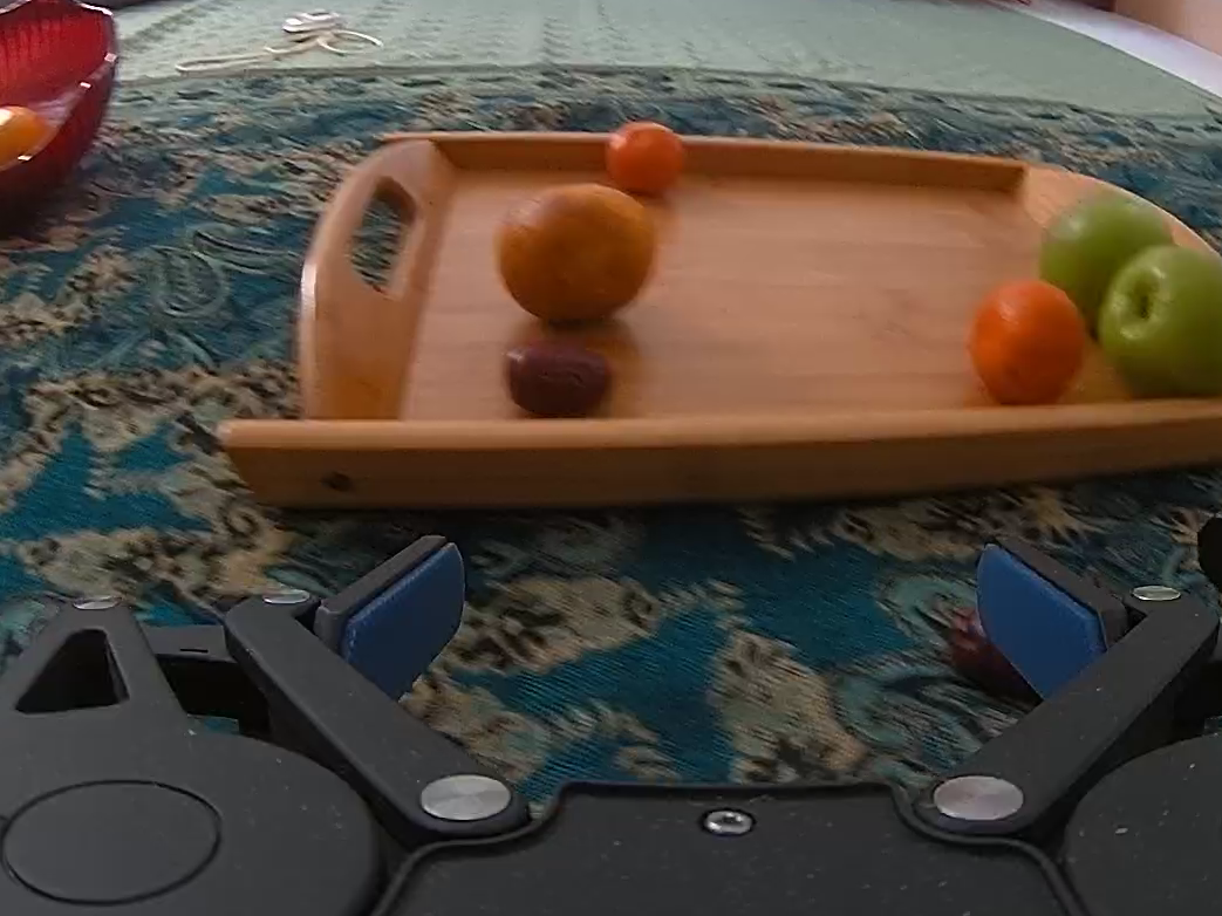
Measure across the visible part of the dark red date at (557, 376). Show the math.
True span: about 3.0 cm
Edges: (505, 376), (611, 376)
Apparent span = 611 - 505 = 106 px
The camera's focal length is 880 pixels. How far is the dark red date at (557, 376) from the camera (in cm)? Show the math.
Distance from the camera = focal length * true span / apparent span = 880 * 3.0 / 106 = 24.9 cm
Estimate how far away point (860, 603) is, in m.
0.206
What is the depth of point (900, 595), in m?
0.210
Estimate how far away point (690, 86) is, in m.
0.625
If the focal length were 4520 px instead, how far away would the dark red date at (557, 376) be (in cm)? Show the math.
Distance from the camera = focal length * true span / apparent span = 4520 * 3.0 / 106 = 127.9 cm
